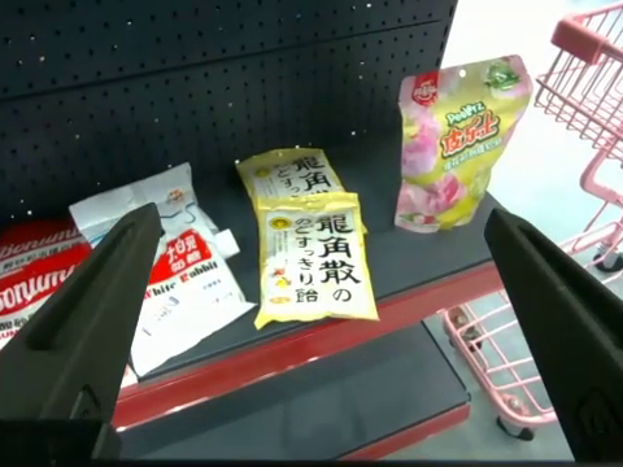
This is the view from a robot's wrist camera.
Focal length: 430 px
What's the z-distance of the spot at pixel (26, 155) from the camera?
Roughly 49.5 cm

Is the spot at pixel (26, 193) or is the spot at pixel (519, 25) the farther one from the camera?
The spot at pixel (519, 25)

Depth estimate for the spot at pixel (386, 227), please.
Roughly 56.4 cm

